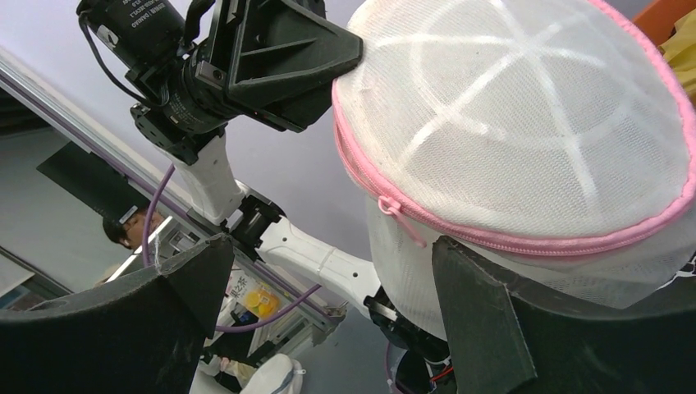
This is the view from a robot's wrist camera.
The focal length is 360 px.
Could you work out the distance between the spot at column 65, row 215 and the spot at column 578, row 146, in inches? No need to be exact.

137

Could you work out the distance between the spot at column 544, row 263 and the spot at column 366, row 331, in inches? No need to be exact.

24

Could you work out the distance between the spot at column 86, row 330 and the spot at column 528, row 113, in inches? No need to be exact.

6

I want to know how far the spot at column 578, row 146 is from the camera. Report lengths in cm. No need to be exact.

13

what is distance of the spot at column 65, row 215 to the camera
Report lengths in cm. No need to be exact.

275

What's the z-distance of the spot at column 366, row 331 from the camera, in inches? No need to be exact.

27

